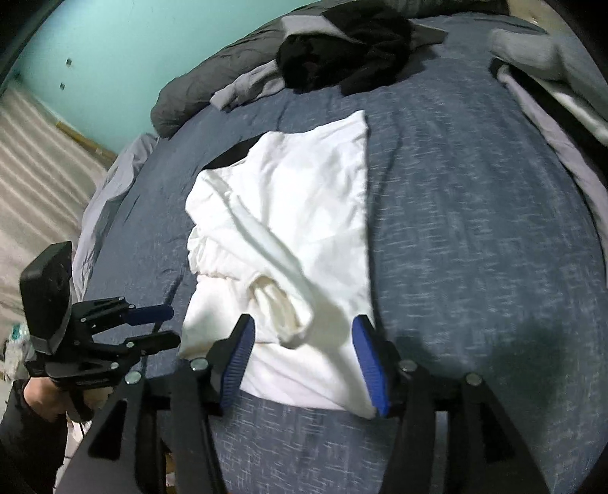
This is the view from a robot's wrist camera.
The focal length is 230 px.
How much farther away does the spot at (377, 287) sit than the spot at (462, 307) in cm? Round it.
=> 5
How much farther away does the spot at (143, 119) sit than the spot at (278, 110) in cm? Round it.
=> 69
How much farther away does the spot at (413, 189) sit than the spot at (369, 337) in cm? Round it.
=> 10
What is the depth value of the spot at (133, 275) in cm? Round it.
=> 49
